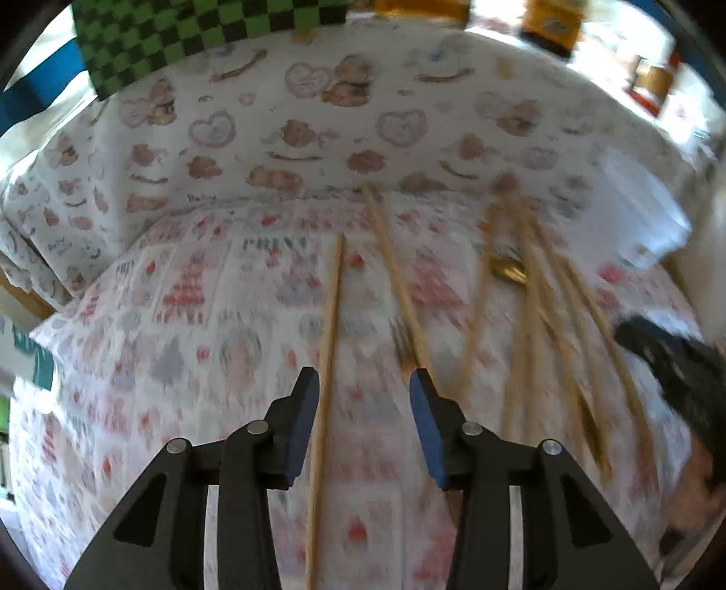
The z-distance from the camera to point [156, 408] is 131 mm.
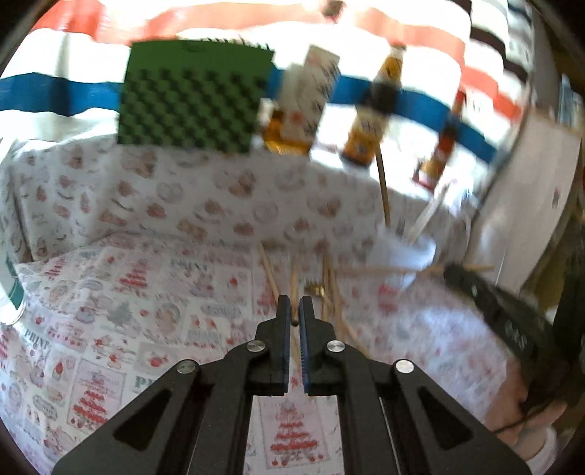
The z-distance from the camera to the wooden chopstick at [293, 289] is 287 mm.
